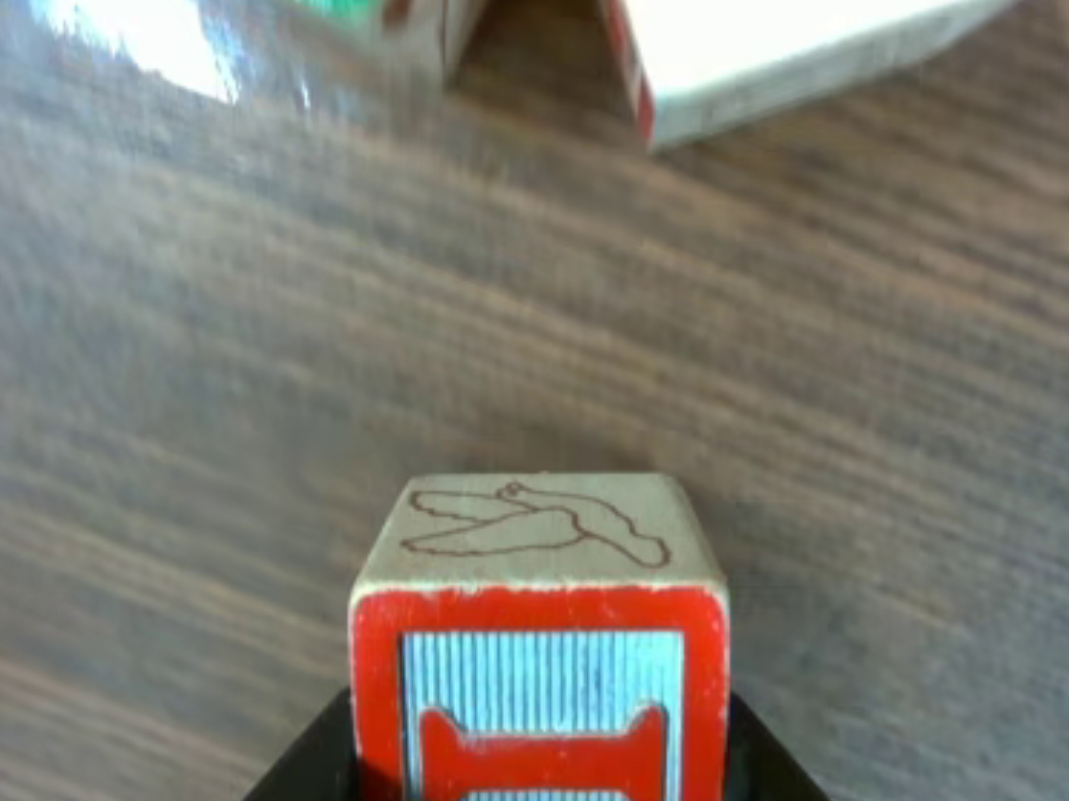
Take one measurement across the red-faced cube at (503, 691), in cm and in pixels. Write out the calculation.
Physical span ≈ 2.9 cm
Edge pixels: (354, 691), (728, 691)
Span in the image = 728 - 354 = 374 px
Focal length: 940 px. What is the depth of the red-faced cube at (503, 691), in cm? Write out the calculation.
Distance = focal length · physical span / span in the image = 940 · 2.9 / 374 = 7.3 cm
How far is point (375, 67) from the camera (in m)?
0.099
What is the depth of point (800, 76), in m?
0.077
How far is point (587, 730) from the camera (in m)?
0.072
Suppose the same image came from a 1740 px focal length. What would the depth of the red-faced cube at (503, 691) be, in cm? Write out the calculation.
Distance = focal length · physical span / span in the image = 1740 · 2.9 / 374 = 13.5 cm
